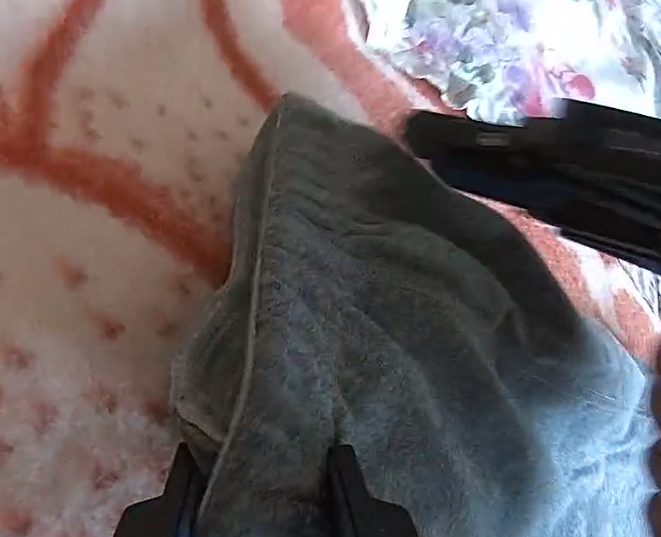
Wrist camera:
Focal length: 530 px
the surface at (577, 226) depth (from camera)	17.9 cm
nearer the camera, the surface at (575, 42) or the surface at (301, 447)	the surface at (301, 447)
the surface at (162, 48) depth from viewpoint	22.5 cm
